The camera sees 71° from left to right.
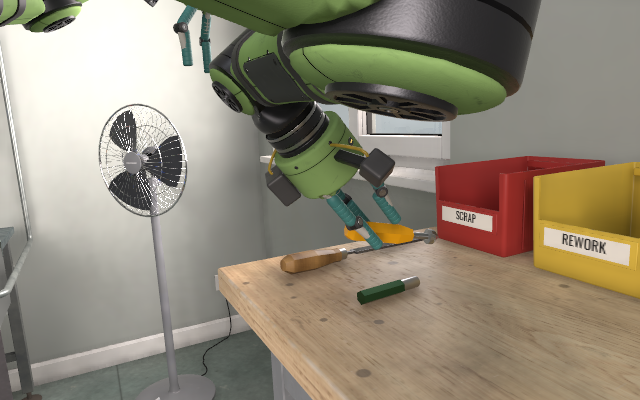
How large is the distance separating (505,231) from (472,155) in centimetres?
44.6

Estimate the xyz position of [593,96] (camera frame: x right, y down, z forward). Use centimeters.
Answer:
(48.3, -18.3, 79.4)

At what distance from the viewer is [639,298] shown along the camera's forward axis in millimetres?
497

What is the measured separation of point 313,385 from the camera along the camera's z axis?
398 mm

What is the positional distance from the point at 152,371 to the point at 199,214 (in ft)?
2.50

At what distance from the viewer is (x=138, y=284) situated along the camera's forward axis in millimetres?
2171

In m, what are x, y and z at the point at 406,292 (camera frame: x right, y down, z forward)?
(0.105, 0.113, 0.549)

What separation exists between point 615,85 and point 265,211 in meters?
1.82

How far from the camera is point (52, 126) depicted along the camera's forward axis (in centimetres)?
192.0

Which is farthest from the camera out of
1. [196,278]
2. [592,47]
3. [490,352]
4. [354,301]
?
[196,278]

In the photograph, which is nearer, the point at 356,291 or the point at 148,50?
the point at 356,291

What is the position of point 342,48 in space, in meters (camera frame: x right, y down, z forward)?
(0.007, -0.047, 0.139)

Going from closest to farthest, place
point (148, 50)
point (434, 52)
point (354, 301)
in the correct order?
point (434, 52)
point (354, 301)
point (148, 50)

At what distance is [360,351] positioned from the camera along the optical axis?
1.362 feet

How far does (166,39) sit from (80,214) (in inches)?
34.91

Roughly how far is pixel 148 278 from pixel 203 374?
0.53 m

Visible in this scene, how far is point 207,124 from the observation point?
221.9 cm

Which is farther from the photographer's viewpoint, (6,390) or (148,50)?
(148,50)

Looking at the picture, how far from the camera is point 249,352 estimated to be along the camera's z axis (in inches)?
87.30

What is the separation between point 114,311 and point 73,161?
2.377 feet

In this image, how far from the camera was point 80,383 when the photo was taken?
2.02 m

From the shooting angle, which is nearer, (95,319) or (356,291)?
(356,291)

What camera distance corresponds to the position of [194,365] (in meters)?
2.12
